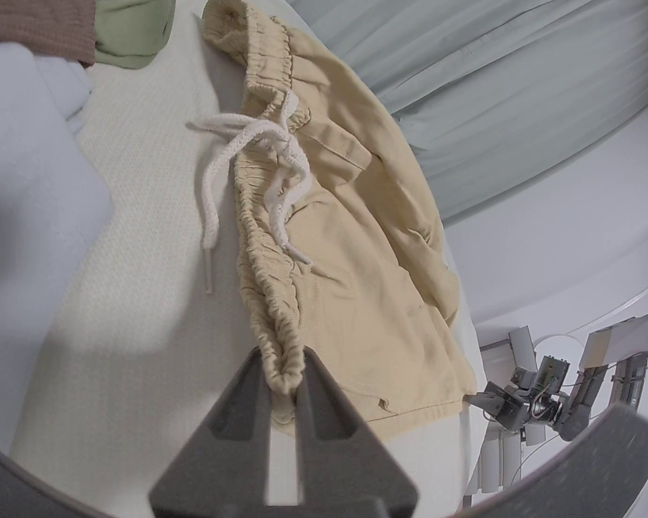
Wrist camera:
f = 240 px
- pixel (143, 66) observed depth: 0.086 meters
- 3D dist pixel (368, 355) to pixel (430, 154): 1.627 meters
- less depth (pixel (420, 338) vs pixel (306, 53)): Pixel (306, 53)
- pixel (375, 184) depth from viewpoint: 0.198 meters
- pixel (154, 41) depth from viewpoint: 0.083 meters
